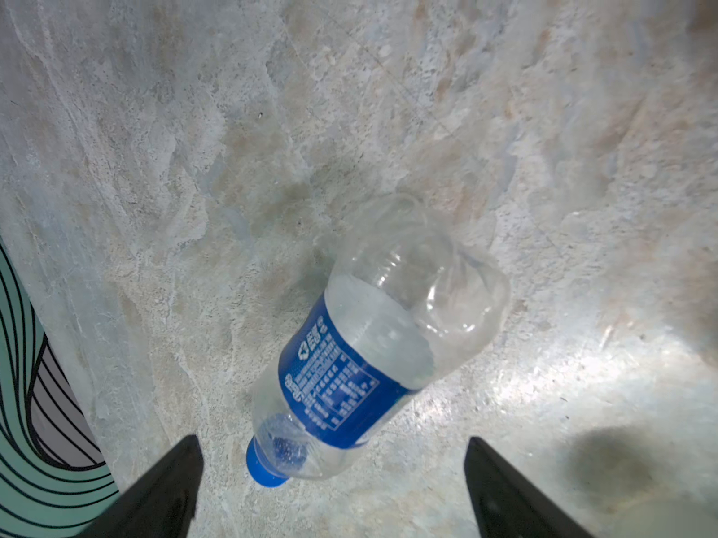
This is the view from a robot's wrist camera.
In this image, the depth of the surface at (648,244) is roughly 13.6 cm.
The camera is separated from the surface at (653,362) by 14.2 cm.
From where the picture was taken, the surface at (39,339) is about 26.5 cm away.
